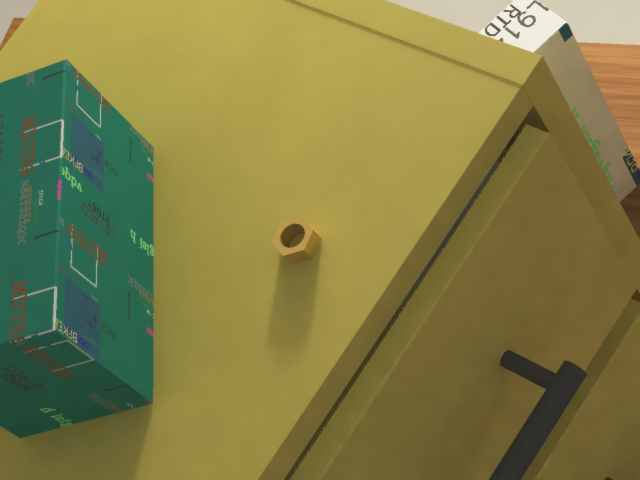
width of the nut seen at (290, 233) in scene: 2 cm.
true distance the box seen at (72, 254) to the nut seen at (290, 233): 9 cm.
camera depth of the box seen at (72, 254): 56 cm.
